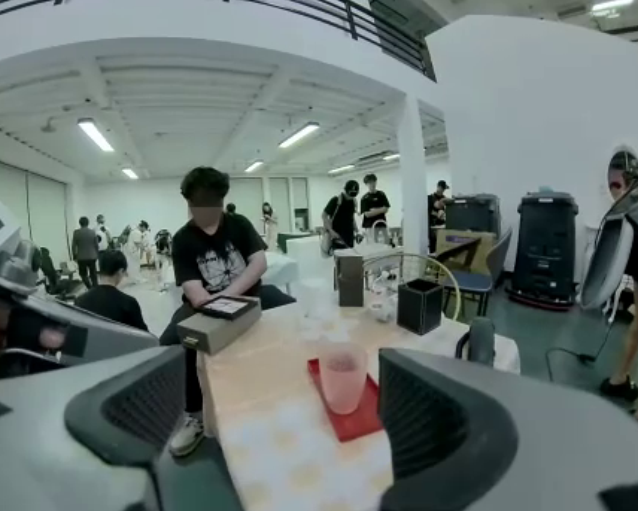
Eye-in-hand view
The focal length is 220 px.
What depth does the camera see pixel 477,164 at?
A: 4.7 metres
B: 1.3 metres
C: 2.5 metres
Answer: C: 2.5 metres
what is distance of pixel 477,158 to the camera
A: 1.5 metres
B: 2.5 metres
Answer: B: 2.5 metres
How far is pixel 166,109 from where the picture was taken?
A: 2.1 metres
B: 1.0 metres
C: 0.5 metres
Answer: A: 2.1 metres
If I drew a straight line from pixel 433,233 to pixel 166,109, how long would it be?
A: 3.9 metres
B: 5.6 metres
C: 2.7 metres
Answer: A: 3.9 metres
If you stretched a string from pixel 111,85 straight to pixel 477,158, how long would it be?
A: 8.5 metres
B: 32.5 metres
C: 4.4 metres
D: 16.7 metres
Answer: C: 4.4 metres
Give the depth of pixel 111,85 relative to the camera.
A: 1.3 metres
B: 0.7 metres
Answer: A: 1.3 metres
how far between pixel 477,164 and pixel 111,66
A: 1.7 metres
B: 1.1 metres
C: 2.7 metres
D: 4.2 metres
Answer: D: 4.2 metres
